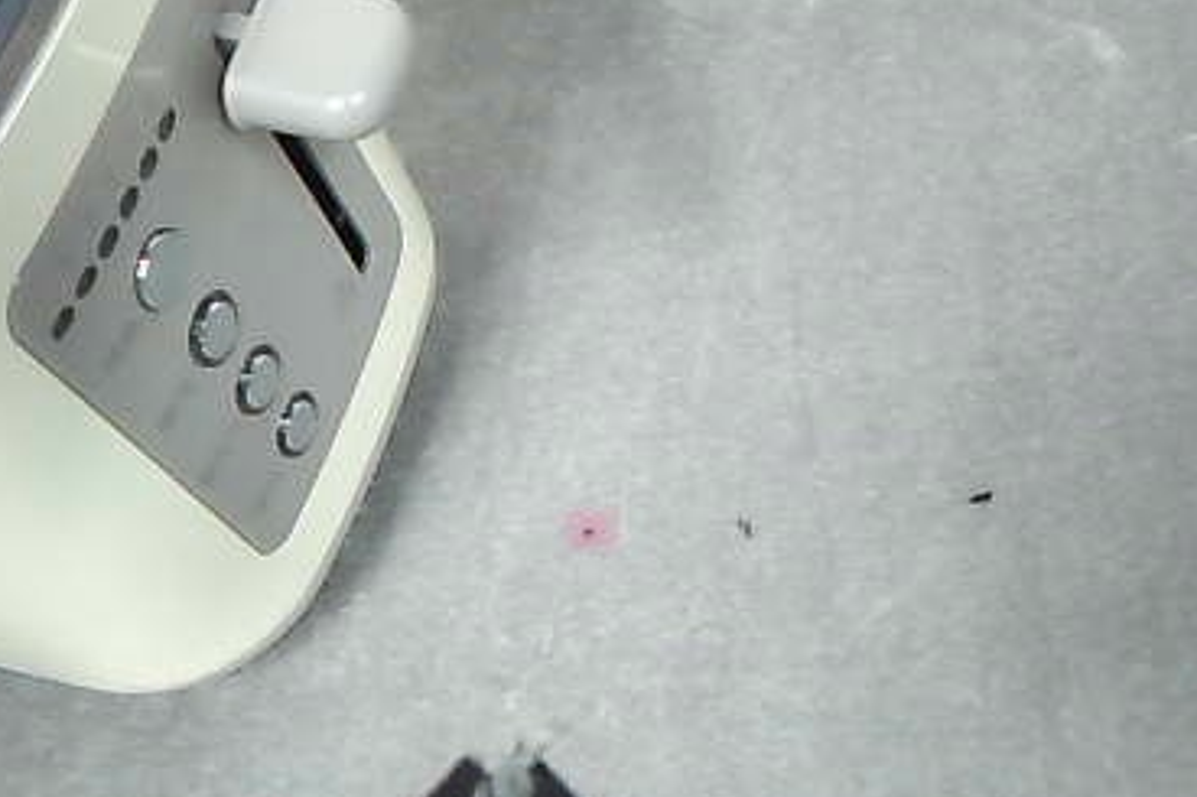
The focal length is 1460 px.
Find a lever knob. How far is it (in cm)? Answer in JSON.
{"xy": [317, 56], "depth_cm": 24.2}
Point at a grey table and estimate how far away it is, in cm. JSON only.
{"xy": [1026, 313], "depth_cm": 34.3}
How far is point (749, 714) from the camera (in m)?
0.324
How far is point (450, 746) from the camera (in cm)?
33.7
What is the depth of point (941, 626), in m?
0.321
